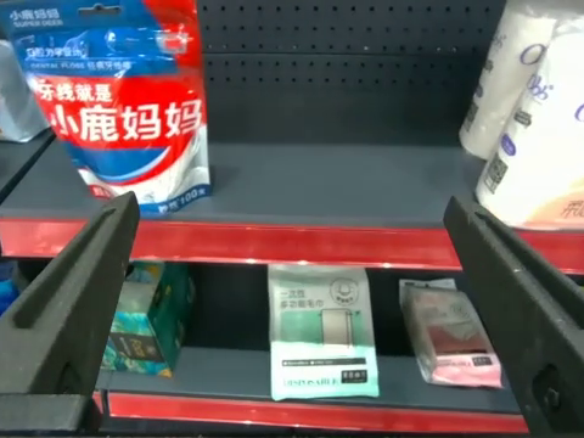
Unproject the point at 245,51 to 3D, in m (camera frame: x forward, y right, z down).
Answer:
(0.552, -0.065, -0.228)

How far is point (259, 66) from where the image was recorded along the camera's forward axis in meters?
0.56

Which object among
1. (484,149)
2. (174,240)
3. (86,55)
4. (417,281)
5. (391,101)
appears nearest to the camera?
(86,55)

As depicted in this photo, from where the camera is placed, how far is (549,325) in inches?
3.52

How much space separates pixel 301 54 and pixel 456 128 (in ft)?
0.74

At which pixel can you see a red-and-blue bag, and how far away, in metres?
(113,99), 0.310 metres

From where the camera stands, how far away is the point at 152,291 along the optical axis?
1.802 ft

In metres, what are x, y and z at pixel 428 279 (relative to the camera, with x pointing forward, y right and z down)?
(0.801, 0.265, 0.118)

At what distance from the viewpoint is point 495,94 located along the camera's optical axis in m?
0.42

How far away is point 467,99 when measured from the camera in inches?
22.66

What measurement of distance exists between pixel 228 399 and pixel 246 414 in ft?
0.12

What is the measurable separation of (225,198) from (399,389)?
463 millimetres

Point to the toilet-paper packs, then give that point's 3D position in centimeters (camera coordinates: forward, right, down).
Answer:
[570,122], at (30.5, 19.9, -6.9)

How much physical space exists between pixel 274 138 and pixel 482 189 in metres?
0.23

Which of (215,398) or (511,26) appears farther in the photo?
(215,398)

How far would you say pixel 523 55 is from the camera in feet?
1.26

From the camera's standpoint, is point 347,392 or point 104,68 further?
point 347,392

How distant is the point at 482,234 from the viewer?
0.385 feet

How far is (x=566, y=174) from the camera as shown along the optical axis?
0.33m
